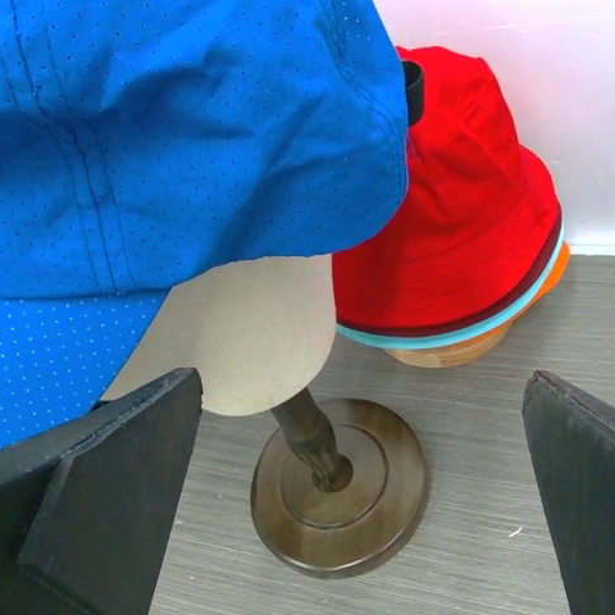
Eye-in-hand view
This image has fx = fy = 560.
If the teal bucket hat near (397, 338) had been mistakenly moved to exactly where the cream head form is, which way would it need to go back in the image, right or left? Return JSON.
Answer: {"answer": "right"}
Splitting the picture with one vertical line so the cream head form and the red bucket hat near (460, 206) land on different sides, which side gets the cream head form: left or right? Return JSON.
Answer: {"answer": "left"}
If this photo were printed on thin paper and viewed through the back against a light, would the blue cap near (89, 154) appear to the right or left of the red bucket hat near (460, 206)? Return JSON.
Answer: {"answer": "right"}
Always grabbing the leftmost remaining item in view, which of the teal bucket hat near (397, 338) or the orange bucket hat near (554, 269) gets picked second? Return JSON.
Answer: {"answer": "the orange bucket hat"}
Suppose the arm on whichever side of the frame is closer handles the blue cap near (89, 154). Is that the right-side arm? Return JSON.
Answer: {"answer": "no"}
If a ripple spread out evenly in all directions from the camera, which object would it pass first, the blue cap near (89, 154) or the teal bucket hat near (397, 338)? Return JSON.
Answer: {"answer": "the blue cap"}
